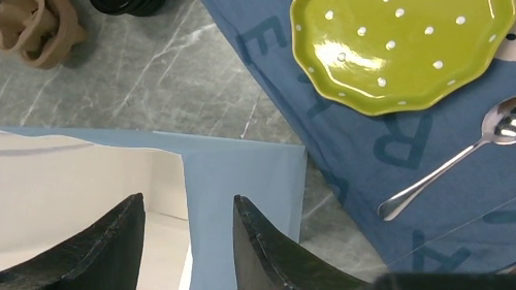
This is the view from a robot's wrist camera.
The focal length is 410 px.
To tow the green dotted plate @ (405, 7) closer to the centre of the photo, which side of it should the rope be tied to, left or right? left
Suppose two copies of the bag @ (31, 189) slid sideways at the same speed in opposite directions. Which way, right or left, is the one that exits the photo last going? right
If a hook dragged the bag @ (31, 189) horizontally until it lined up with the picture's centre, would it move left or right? right
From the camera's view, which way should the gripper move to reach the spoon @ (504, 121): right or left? right
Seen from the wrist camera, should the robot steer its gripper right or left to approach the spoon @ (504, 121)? right
